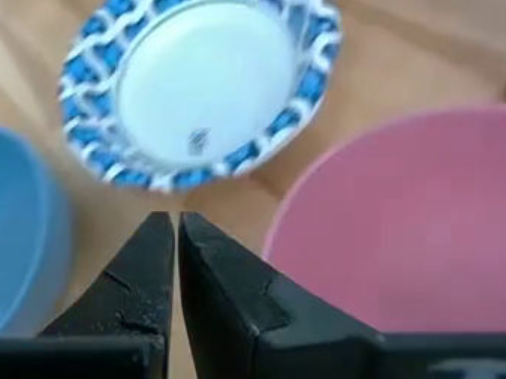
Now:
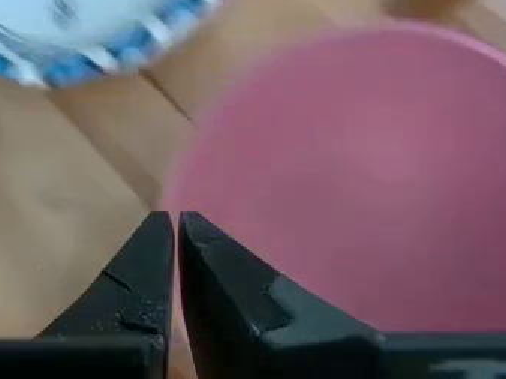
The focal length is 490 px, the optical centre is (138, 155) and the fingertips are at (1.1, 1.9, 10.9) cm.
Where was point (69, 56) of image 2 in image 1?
[191, 166]
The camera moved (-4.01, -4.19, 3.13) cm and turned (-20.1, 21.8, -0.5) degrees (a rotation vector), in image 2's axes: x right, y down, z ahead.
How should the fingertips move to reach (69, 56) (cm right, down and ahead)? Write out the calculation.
Match in image 1: (191, 166)
Lens distortion: small
Without the rotation = (191, 166) rotated by (20.1, -21.8, 0.5) degrees = (-3, -17)
Disparity in y = -17 - 56 = -73 px
Pixels from centre = -17 - 155 = -172 px
Depth = (focal length * move down - pixels from centre * move ahead) / disparity = (490 * (-4.19) - (-172) * 3.13) / (-73) = (-2053.1 - (-538.36)) / (-73) = -1514.74 / (-73) = 20.7 cm
Right of the camera = (x - centre x) * depth / focal length = (69 - 138) * 20.7 / 490 = -2.9 cm
Down from the camera = (y - centre y) * depth / focal length = (56 - 155) * 20.7 / 490 = -4.2 cm
From the fingertips = (right, down, depth) - fingertips = (-2.9, -4.2, 20.7) - (1.1, 1.9, 10.9) = (-4.0, -6.1, 9.8) cm
Between the fingers? no
